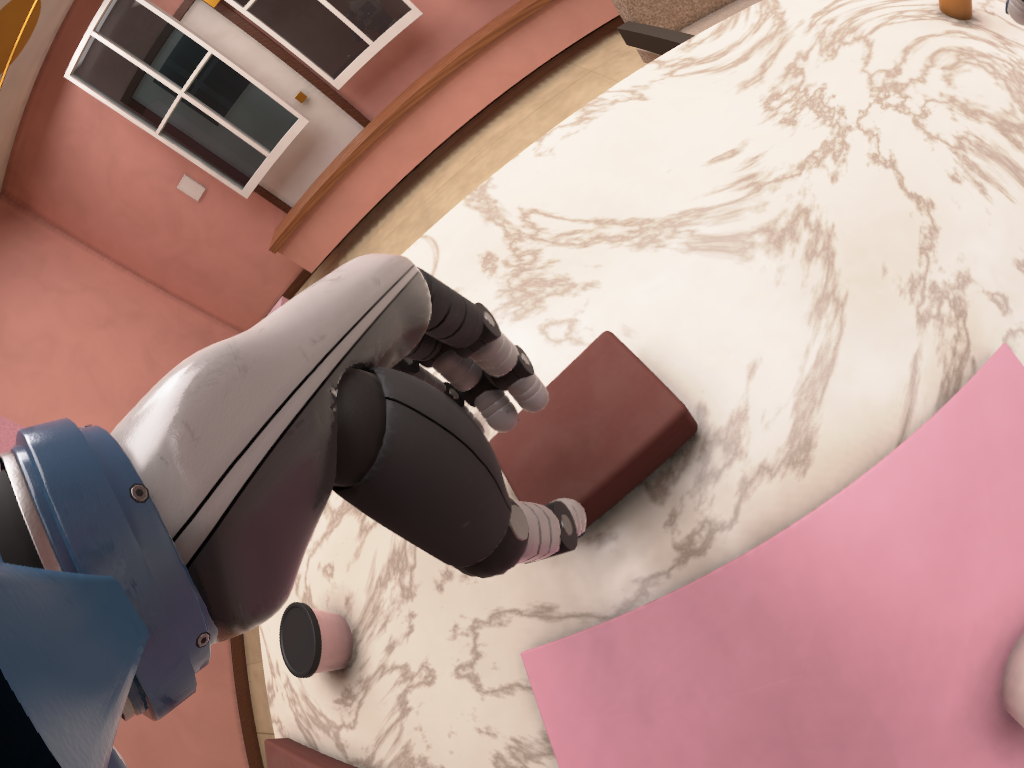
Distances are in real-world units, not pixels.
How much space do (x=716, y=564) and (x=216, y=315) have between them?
422.6cm

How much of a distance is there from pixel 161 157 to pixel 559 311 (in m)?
3.47

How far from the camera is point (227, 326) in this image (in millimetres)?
3388

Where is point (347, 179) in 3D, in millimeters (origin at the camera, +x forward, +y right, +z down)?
(2481, -1090, -1355)

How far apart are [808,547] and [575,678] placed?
7.31 inches

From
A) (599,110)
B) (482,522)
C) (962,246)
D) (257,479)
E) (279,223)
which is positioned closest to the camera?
(257,479)

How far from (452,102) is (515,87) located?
0.62m

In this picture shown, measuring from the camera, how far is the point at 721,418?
0.30 m

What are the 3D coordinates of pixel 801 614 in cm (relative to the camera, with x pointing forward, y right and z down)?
(19.5, 17.8, 14.2)

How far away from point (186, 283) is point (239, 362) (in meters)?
4.07

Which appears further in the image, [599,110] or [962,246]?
[599,110]

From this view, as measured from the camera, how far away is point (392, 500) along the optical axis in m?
0.10

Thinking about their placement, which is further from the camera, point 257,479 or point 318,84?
point 318,84

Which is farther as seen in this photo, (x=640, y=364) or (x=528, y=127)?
(x=528, y=127)

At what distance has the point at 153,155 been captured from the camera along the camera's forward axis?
203.9 centimetres

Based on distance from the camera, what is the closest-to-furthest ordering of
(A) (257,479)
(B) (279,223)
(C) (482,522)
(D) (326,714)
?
(A) (257,479) < (C) (482,522) < (D) (326,714) < (B) (279,223)

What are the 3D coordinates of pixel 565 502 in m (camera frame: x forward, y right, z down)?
(0.205, 0.026, 0.058)

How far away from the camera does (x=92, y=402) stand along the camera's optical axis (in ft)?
6.21

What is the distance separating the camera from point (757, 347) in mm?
299

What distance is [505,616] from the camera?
335 millimetres

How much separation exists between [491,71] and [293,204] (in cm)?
176.4

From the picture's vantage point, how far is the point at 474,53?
2034mm

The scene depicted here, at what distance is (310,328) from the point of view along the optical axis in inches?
3.84
